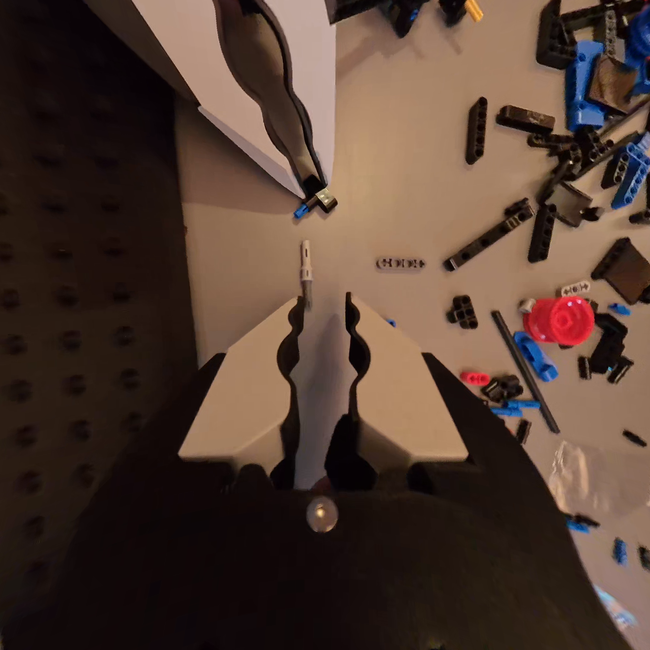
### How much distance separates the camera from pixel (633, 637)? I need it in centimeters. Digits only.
19.8

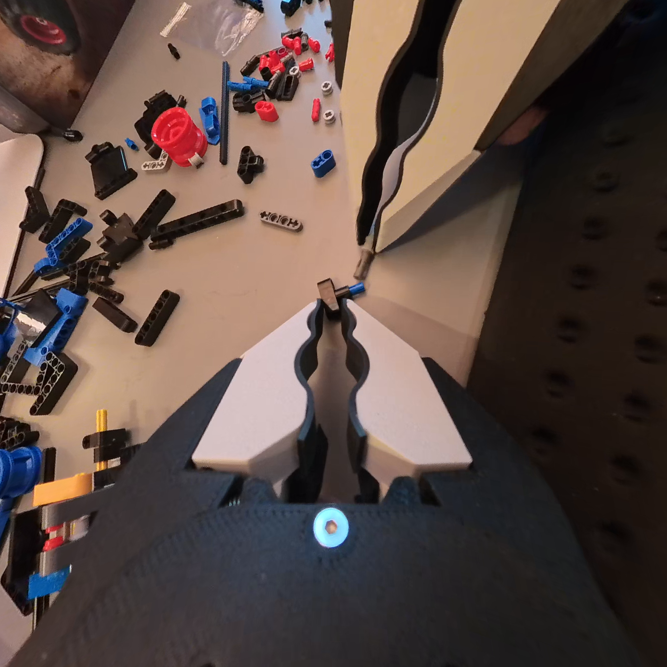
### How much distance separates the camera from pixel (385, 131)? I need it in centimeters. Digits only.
11.4

